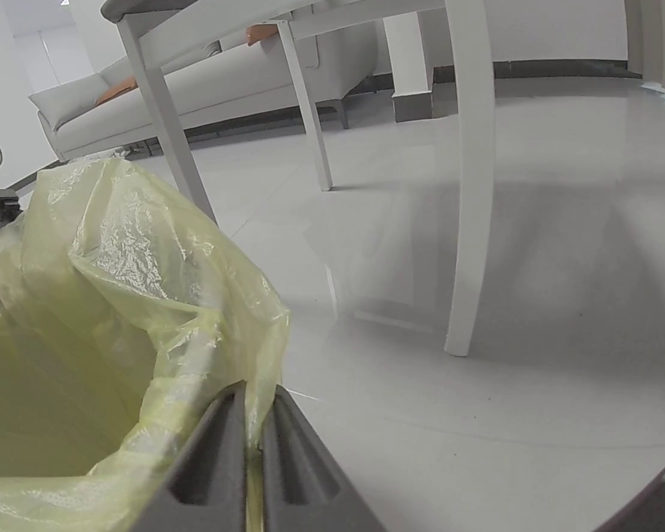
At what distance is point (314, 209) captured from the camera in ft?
2.17

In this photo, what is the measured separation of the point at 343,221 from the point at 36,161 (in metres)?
4.02

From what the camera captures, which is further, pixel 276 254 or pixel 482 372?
pixel 276 254

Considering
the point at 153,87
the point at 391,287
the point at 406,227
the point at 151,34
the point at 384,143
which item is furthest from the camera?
the point at 384,143

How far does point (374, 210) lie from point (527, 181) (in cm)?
32.8

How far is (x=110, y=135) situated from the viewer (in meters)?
1.47

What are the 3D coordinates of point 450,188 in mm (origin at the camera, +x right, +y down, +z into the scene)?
(246, -150, 628)

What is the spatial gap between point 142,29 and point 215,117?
1105 mm

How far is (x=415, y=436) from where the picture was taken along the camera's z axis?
27.8cm

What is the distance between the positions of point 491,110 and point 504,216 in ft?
1.26

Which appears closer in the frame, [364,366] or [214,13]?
[214,13]

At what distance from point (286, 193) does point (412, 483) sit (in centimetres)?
65.7

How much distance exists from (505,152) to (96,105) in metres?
2.73

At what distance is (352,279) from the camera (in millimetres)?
467

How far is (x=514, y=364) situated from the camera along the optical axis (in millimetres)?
315

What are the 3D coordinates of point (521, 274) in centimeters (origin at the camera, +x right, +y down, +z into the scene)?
(25.9, 1.7, 41.1)

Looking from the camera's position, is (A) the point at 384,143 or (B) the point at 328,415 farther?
(A) the point at 384,143

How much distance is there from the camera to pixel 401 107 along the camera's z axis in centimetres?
104.5

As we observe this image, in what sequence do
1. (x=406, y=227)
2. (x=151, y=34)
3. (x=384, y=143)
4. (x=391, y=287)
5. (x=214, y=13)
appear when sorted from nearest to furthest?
(x=214, y=13) → (x=151, y=34) → (x=391, y=287) → (x=406, y=227) → (x=384, y=143)

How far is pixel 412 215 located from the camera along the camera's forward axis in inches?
22.58

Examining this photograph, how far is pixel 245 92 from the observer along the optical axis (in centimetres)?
109.6

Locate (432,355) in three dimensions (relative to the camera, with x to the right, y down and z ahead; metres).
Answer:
(0.112, 0.098, 0.346)

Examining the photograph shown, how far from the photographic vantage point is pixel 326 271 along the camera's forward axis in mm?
491
